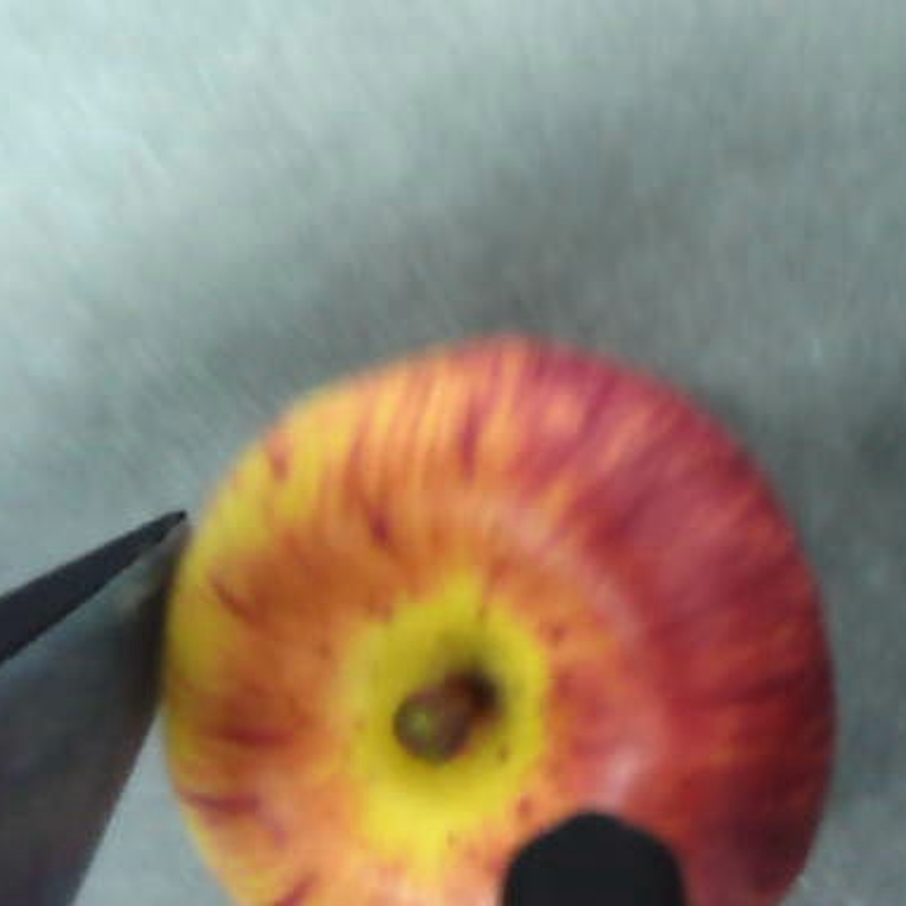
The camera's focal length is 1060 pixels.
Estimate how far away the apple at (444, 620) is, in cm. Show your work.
Physical size: about 6.6 cm
Edge pixels: (169, 620), (822, 620)
Apparent size = 822 - 169 = 653 px
Distance = focal length * physical size / apparent size = 1060 * 6.6 / 653 = 10.7 cm
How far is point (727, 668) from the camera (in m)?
0.098
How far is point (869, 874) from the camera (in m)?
0.146
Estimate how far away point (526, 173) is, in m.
0.178
